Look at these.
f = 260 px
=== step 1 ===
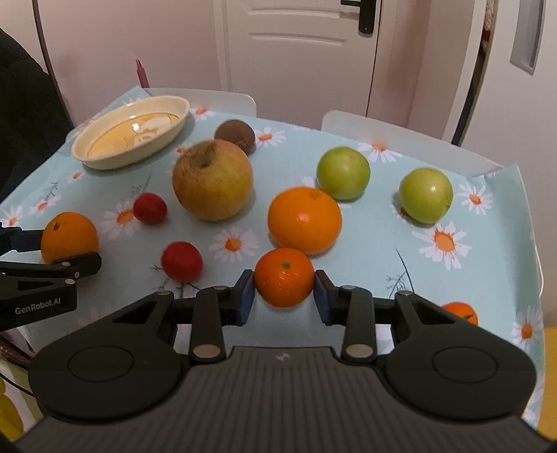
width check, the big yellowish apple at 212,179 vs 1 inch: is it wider Yes.
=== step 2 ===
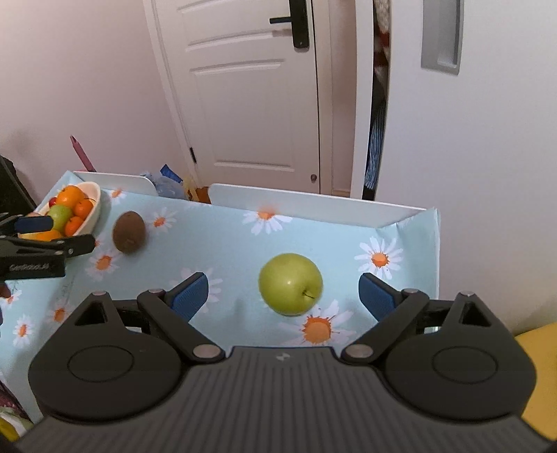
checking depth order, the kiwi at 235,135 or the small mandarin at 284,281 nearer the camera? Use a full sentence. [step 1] Of the kiwi at 235,135 and the small mandarin at 284,281, the shallower in depth is the small mandarin.
